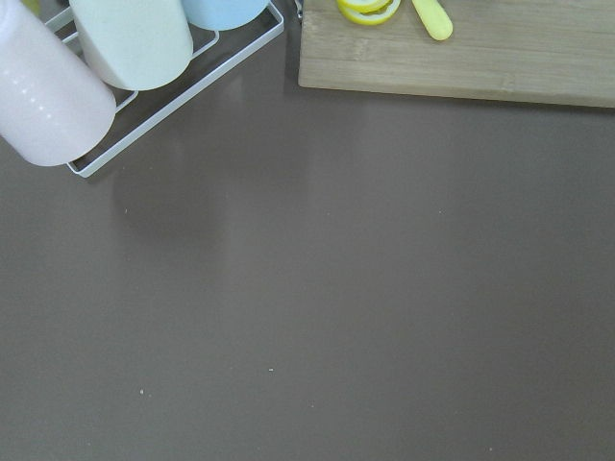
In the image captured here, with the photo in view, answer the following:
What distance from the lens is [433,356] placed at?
38.2 cm

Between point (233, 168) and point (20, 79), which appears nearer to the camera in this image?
point (20, 79)

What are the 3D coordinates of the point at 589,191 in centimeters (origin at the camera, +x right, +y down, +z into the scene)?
(25.4, -3.7, 40.2)

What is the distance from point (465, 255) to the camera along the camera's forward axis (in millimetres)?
392

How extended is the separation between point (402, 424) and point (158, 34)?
1.147ft

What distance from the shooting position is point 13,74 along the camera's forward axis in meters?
0.25

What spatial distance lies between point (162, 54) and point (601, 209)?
0.39 m

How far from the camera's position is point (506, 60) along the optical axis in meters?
0.40

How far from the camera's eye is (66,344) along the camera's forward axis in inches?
14.71

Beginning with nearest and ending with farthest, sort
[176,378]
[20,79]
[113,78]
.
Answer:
[20,79] < [113,78] < [176,378]

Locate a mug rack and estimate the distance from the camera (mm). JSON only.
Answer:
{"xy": [181, 103], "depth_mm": 397}

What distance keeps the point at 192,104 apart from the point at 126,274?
0.16m

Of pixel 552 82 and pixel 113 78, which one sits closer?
pixel 113 78

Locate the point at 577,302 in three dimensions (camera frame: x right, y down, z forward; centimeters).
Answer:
(23.6, 6.0, 39.1)

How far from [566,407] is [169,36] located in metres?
0.43

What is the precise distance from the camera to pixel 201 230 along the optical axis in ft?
1.27

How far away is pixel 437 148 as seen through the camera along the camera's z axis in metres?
0.40

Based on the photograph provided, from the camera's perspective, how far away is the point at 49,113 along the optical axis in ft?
0.89
